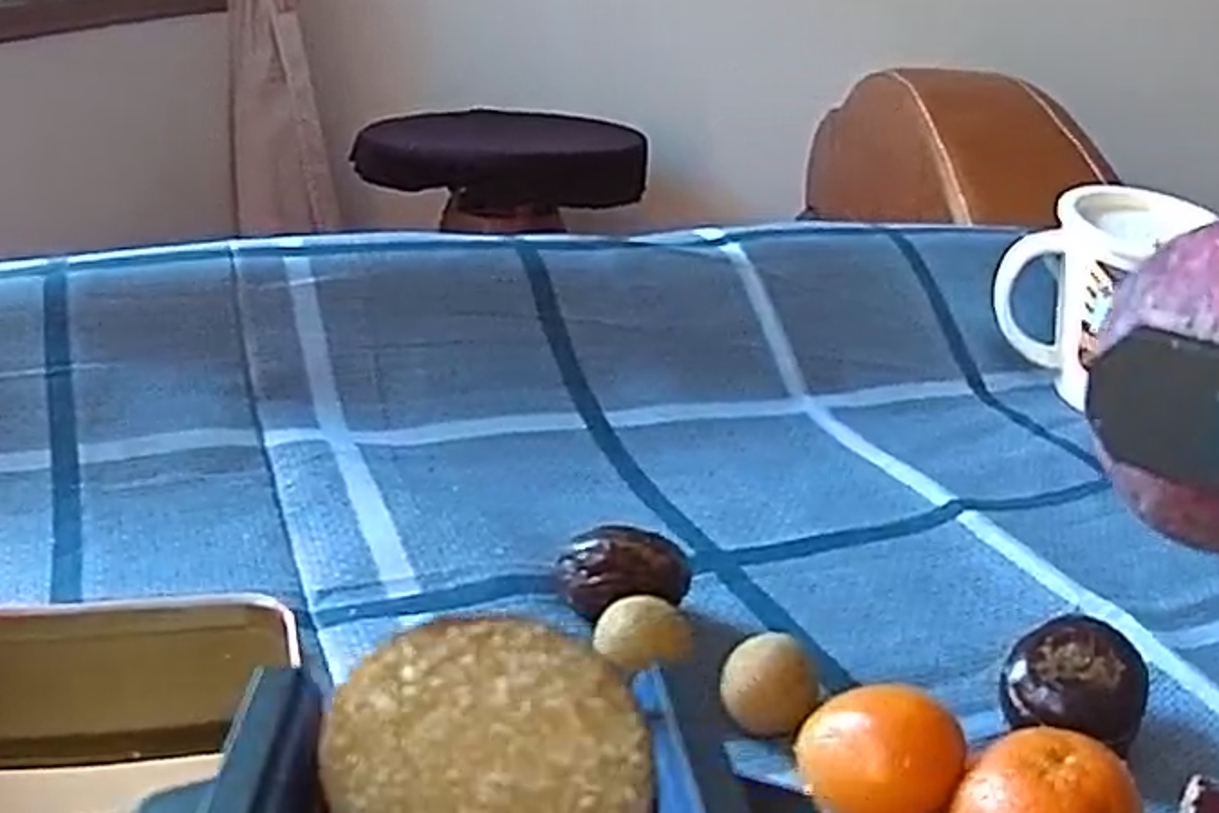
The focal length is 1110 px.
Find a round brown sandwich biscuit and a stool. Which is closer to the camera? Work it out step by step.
Round brown sandwich biscuit: at (490, 781), depth ≈ 10.0 cm
Stool: at (501, 170), depth ≈ 207.2 cm
Depths: 10.0 < 207.2
Answer: round brown sandwich biscuit
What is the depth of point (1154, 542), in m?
0.367
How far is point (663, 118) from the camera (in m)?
2.492
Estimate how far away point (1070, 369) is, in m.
0.491
